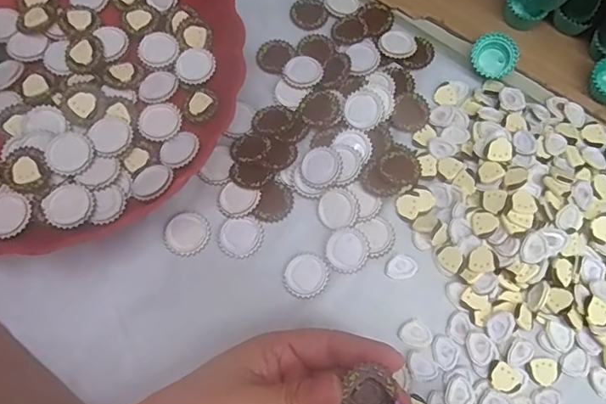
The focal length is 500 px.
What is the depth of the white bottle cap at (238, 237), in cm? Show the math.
Opposite edges: (218, 237), (263, 237)
Actual span ≈ 2.8 cm
Span in the image = 263 - 218 = 45 px
Depth = focal length * actual span / span in the image = 500 * 2.8 / 45 = 31.1 cm
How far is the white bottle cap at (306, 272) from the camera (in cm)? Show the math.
Opposite edges: (283, 275), (329, 275)
Actual span ≈ 2.9 cm
Span in the image = 329 - 283 = 46 px
Depth = focal length * actual span / span in the image = 500 * 2.9 / 46 = 31.5 cm
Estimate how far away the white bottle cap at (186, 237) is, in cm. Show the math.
Opposite edges: (164, 234), (210, 234)
Actual span ≈ 2.9 cm
Span in the image = 210 - 164 = 46 px
Depth = focal length * actual span / span in the image = 500 * 2.9 / 46 = 31.5 cm
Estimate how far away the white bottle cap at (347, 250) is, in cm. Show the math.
Opposite edges: (348, 227), (348, 273)
Actual span ≈ 2.9 cm
Span in the image = 273 - 227 = 46 px
Depth = focal length * actual span / span in the image = 500 * 2.9 / 46 = 31.5 cm
